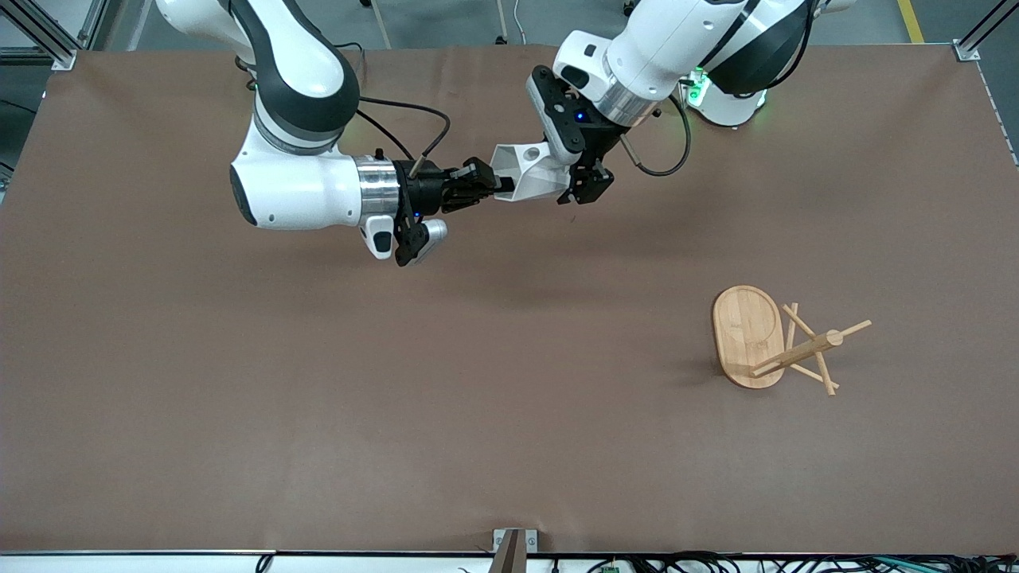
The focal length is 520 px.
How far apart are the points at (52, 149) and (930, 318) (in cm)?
208.6
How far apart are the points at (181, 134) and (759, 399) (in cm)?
148.5
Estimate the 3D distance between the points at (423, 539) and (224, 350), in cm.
57.9
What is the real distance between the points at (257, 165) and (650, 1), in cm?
44.1
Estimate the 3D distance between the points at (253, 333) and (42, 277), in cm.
52.0
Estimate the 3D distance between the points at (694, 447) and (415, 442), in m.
0.55
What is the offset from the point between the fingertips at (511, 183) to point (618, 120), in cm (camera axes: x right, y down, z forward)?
12.4, -3.9, -17.0
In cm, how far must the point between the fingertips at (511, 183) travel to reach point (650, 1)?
32.5
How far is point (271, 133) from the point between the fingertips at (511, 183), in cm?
33.3
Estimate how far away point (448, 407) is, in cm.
105.6
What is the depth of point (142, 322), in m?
1.14
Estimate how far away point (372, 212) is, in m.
0.64
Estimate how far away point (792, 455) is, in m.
1.01
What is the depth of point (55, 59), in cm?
139.3
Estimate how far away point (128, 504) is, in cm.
100.5
